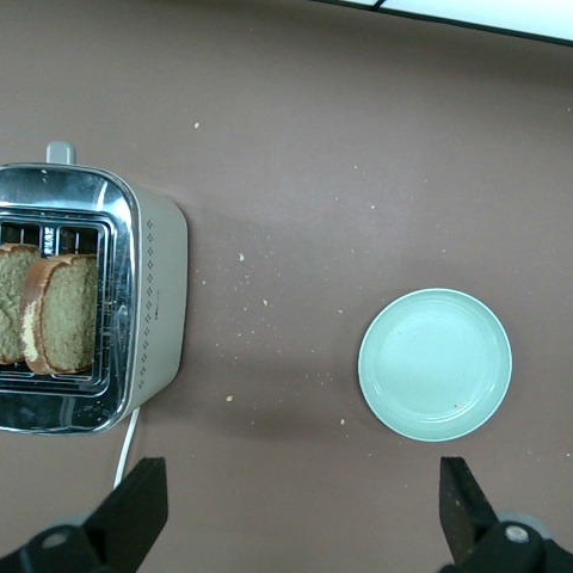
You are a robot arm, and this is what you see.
Question: Is the claim 'the slice at pixel (59, 305) is not on the left side of the photo' correct?
A: yes
B: no
Answer: B: no

Question: After applying np.flipud to the image, which would appear lower, the slice at pixel (59, 305) or the toaster at pixel (59, 205)?
A: the toaster
B: the slice
Answer: A: the toaster

Question: To slide the slice at pixel (59, 305) to the nearest side edge of the photo, which way should it move, left or right?
A: right
B: left
Answer: B: left

